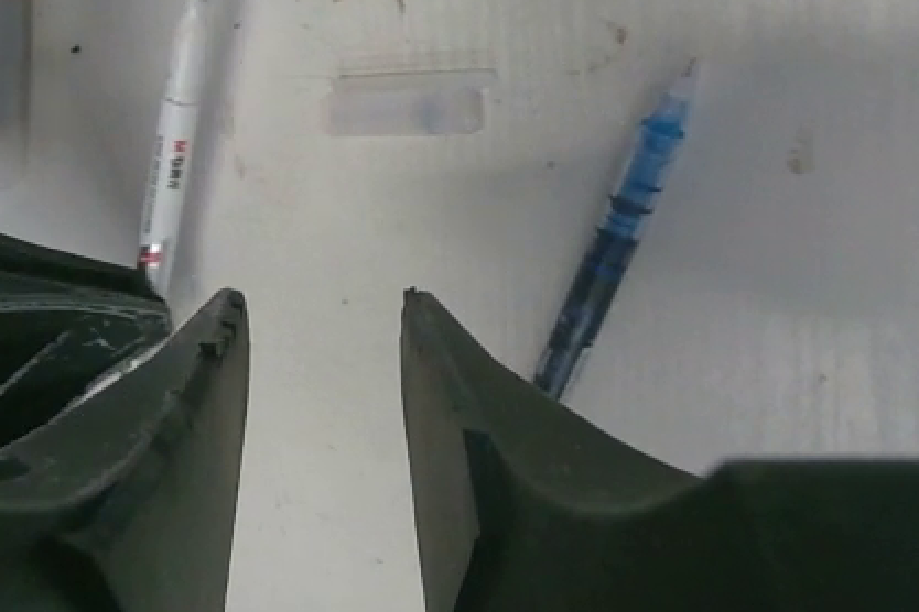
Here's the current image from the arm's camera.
Report the distance the white pen near x=166, y=192 lies ahead of the fingertips along the gripper's heading. (Unit: centimetres) Digits only.
=> 7.9
Robot, how far are your fingertips from the blue pen near x=666, y=126? (Unit: centimetres) Digits only.
=> 8.0
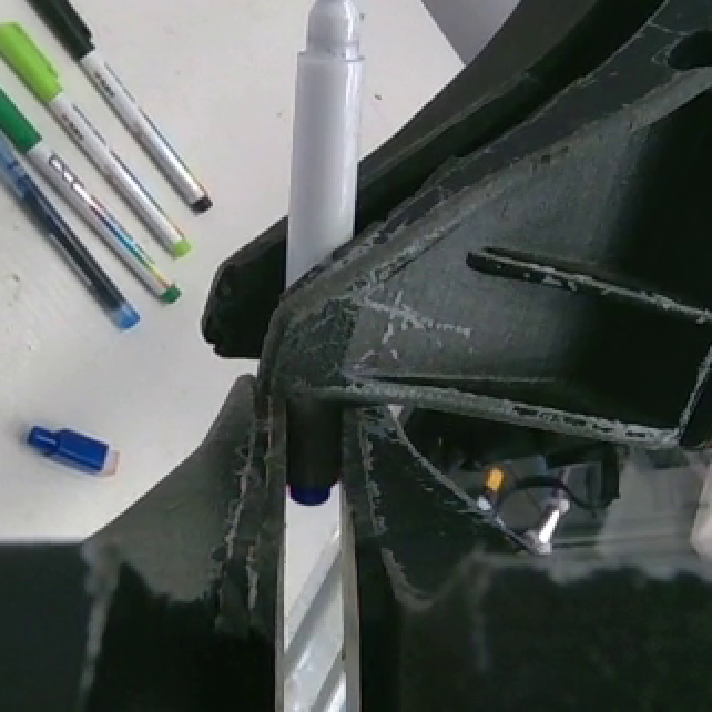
Report the distance the slim white pen near x=329, y=67 lies ahead of the fingertips along the gripper's heading. (Unit: centimetres) Digits only.
=> 0.9
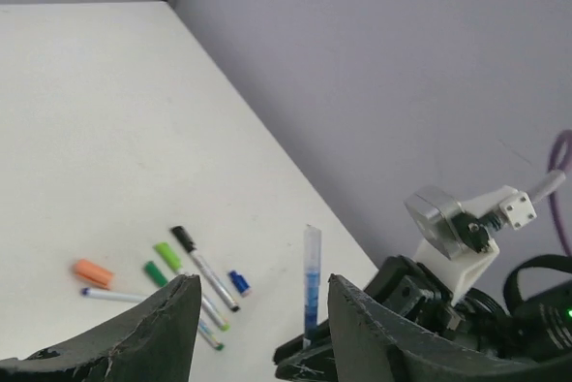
Report the distance the blue cap near x=237, y=280 lies ahead of the fingertips along the gripper's heading. (Unit: centimetres) Digits only.
=> 20.8
